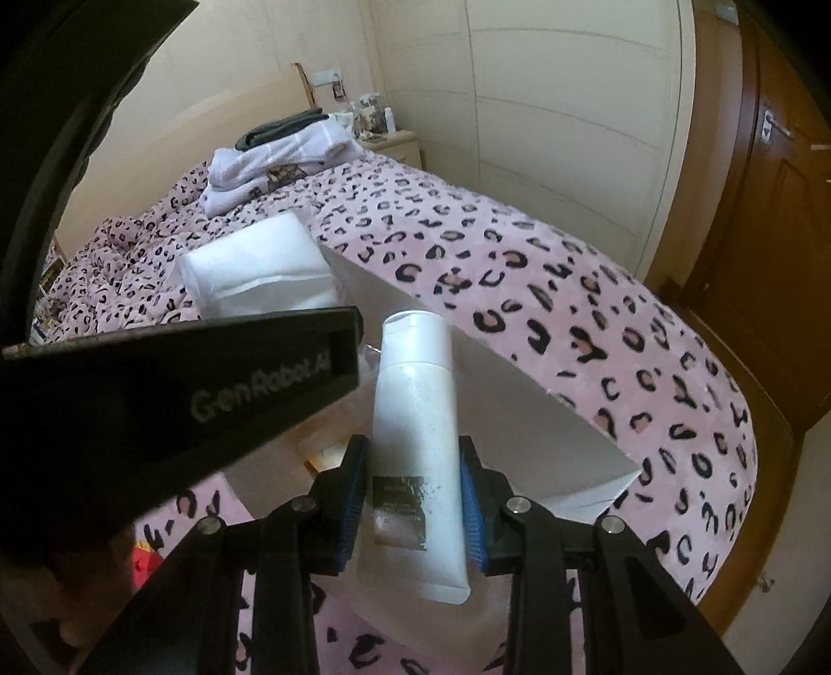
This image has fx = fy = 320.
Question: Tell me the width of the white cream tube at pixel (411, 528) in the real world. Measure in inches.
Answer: 1.2

